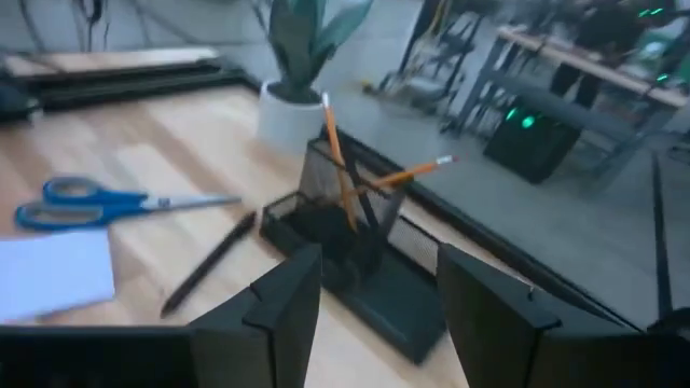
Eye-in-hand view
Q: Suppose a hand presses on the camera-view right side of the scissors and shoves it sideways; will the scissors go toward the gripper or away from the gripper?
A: Away from the gripper
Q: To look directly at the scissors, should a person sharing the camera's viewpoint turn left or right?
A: Left
